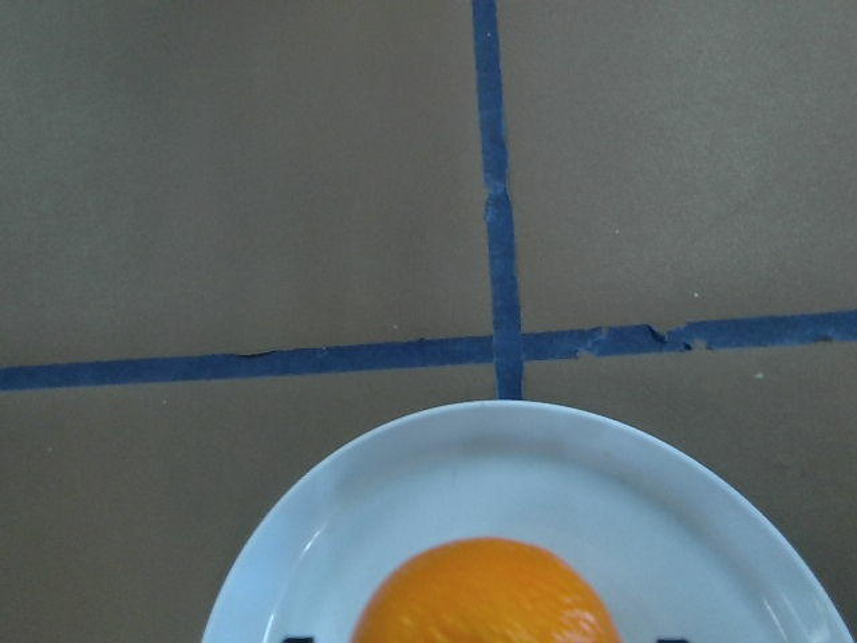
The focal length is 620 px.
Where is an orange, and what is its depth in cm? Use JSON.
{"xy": [477, 590], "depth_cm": 17.4}
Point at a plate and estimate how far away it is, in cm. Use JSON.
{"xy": [683, 561], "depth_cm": 18.0}
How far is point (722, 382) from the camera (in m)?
0.196
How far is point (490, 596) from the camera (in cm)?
17.1
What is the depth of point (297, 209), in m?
0.246
